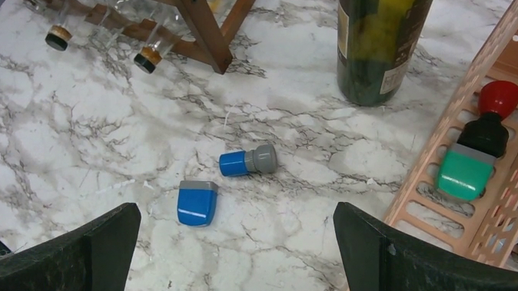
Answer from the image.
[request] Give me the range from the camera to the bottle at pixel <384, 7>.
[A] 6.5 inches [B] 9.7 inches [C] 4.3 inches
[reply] [B] 9.7 inches
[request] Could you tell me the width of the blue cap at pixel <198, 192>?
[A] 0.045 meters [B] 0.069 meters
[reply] [A] 0.045 meters
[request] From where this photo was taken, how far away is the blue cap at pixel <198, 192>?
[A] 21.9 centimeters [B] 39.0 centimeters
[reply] [B] 39.0 centimeters
